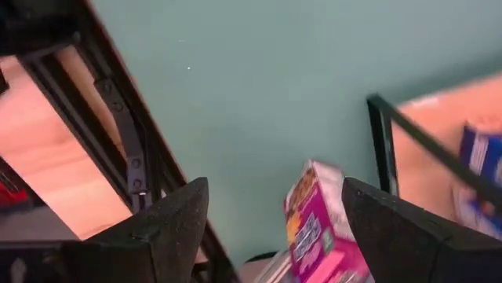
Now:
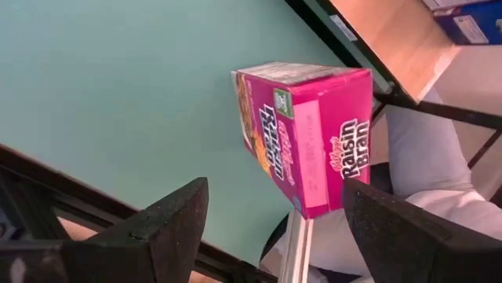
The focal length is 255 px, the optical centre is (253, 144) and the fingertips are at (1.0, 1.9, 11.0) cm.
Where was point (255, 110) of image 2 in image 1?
[307, 207]
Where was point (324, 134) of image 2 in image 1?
[333, 274]
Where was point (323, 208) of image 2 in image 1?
out of view
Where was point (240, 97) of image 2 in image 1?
[302, 180]
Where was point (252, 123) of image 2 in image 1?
[299, 206]
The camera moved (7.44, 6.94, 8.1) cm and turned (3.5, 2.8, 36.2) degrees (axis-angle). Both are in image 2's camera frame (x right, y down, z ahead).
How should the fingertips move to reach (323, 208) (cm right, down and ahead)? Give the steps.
In image 1: out of view, so can't triangulate
Depth ≈ 13.1 cm
Right of the camera = (x - centre x) · depth / focal length = (323 - 253) · 13.1 / 255 = 3.6 cm
Down from the camera = (y - centre y) · depth / focal length = (208 - 144) · 13.1 / 255 = 3.3 cm
From the fingertips = (right, down, depth) - fingertips = (3.6, 3.3, 13.1) - (1.0, 1.9, 11.0) = (2.6, 1.4, 2.1) cm
Between the fingers? no
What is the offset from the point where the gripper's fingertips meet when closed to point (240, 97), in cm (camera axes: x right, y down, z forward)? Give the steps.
In image 1: (302, 180)
Lens distortion: small
With the camera's turn undone = (302, 180) rotated by (-3.5, -2.8, -36.2) degrees = (307, 162)
Disparity in x = 307 - 240 = 67 px
Pixels from centre = 307 - 253 = 54 px
Depth = (focal length · move right - pixels from centre · move ahead) / disparity = (255 · 7.44 - 54 · 8.1) / 67 = (1897.2 - 437.4) / 67 = 1459.8 / 67 = 21.8 cm
Right of the camera = (x - centre x) · depth / focal length = (240 - 253) · 21.8 / 255 = -1.1 cm
Down from the camera = (y - centre y) · depth / focal length = (97 - 144) · 21.8 / 255 = -4.0 cm
From the fingertips = (right, down, depth) - fingertips = (-1.1, -4.0, 21.8) - (1.0, 1.9, 11.0) = (-2.1, -5.9, 10.8) cm
Between the fingers? no
